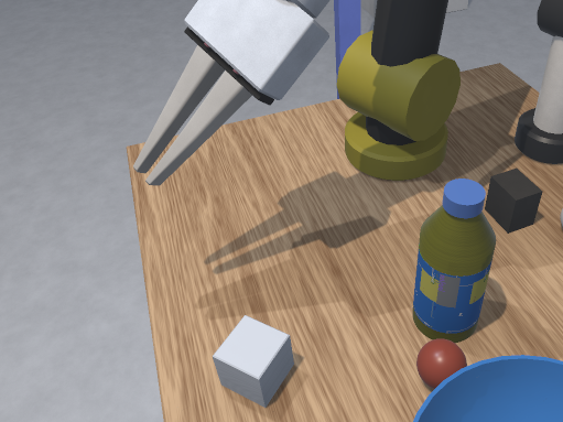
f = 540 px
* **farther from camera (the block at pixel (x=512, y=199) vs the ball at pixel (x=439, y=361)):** The block
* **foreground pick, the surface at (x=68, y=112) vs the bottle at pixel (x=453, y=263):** The bottle at pixel (x=453, y=263)
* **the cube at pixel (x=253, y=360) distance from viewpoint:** 16.8 inches
